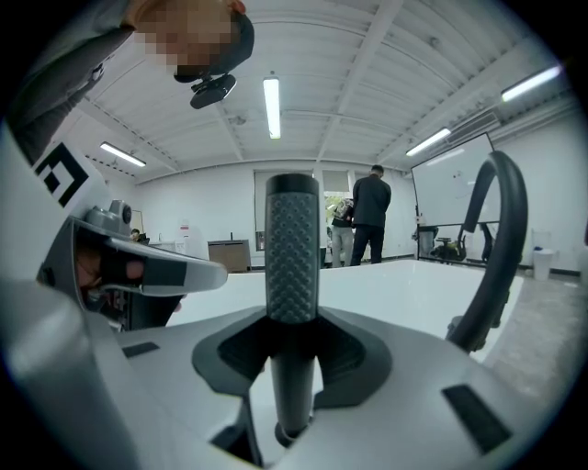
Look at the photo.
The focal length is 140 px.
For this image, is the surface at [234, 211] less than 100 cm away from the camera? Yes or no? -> no
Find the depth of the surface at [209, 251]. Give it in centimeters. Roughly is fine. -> The surface at [209, 251] sits about 254 cm away.
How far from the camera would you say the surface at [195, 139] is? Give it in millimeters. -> I'd say 2127 mm.
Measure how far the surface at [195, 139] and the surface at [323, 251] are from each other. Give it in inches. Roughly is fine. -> It comes to 138 in.
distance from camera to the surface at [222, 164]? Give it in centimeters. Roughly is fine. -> I'd say 309 cm.
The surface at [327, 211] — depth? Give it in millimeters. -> Approximately 3483 mm.
